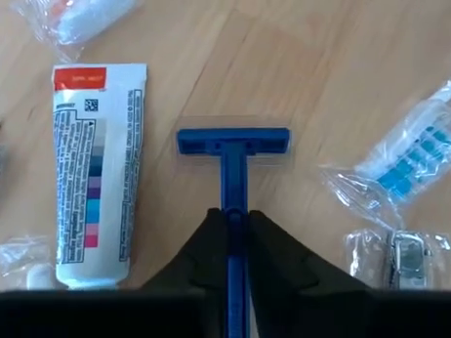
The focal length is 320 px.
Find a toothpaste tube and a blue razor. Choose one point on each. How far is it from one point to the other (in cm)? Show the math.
Toothpaste tube: pixel (87, 173), depth ≈ 11.0 cm
Blue razor: pixel (232, 152), depth ≈ 11.5 cm
Difference in the image plane ≈ 5.2 cm
Depth difference = 11.5 - 11.0 = 0.5 cm
Straight-line distance = sqrt(difference in the image plane^2 + depth difference^2) = sqrt(5.2^2 + 0.5^2) = 5.2 cm
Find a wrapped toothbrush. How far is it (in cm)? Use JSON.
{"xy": [430, 144], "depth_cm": 10.7}
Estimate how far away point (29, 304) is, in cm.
3.4
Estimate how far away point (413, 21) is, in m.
0.125
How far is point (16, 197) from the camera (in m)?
0.124
